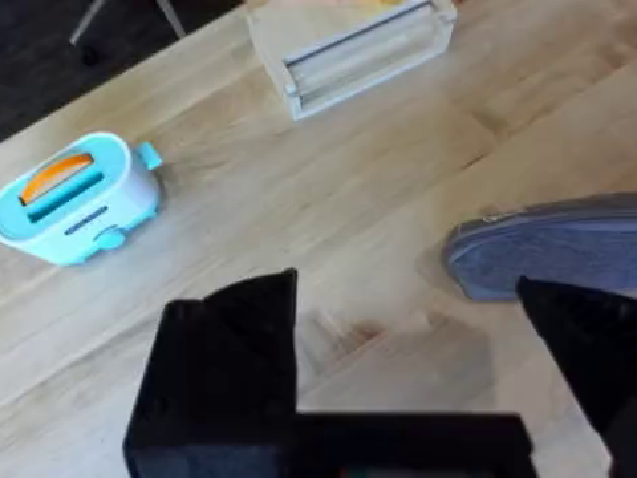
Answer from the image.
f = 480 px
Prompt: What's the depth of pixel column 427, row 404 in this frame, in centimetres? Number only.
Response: 42.9

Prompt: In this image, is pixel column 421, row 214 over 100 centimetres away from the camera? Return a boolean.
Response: False

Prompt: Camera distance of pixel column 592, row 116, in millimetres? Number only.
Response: 485

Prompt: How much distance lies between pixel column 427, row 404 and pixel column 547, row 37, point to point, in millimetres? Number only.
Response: 389

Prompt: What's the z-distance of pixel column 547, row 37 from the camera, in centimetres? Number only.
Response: 51.1

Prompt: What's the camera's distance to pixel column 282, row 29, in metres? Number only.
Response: 0.472

